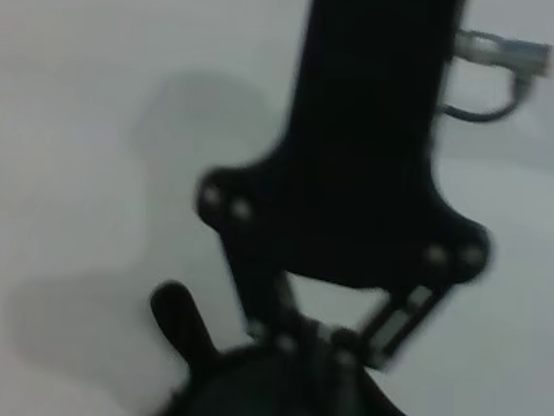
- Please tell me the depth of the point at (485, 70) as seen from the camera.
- 610 mm
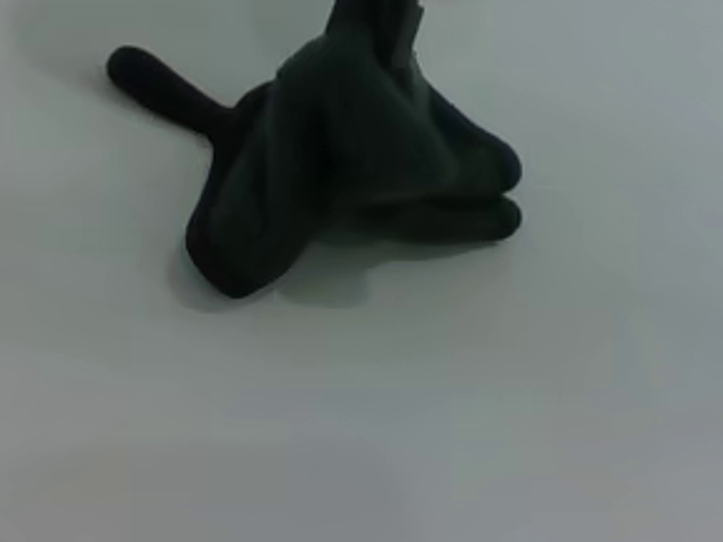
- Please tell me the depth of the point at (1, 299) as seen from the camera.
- 393 mm
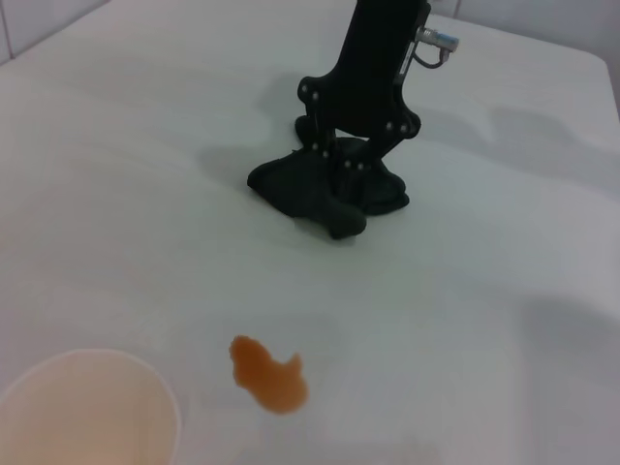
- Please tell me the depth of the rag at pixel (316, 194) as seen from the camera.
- 444 mm
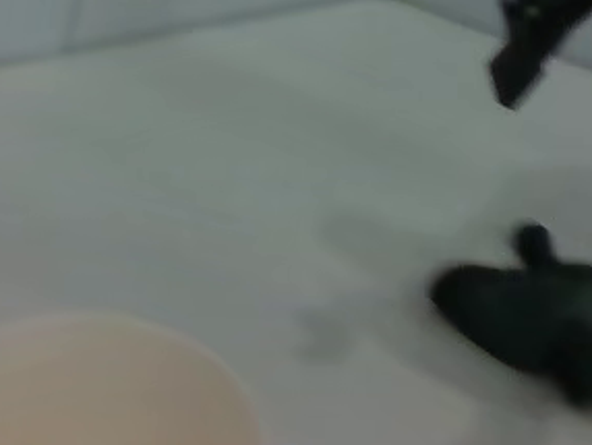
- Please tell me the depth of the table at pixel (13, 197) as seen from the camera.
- 519 mm
